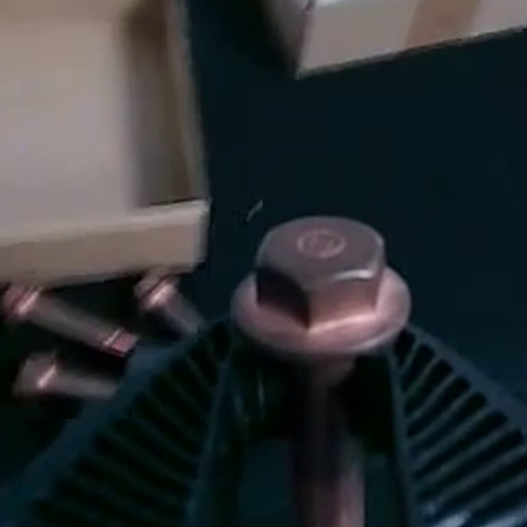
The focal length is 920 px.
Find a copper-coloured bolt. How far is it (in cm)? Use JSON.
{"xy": [41, 375], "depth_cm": 33.4}
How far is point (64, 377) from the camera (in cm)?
33.5
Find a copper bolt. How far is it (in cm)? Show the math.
Position in the image: (23, 304)
Edges: (1, 297), (136, 341)
Span in the image = √((136 − 1)² + (341 − 297)²) = 142 px
True span ≈ 5.4 cm
Distance from the camera = focal length × true span ÷ span in the image = 920 × 5.4 ÷ 142 = 35.0 cm
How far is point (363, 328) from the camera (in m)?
0.114
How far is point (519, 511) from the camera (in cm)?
8.8
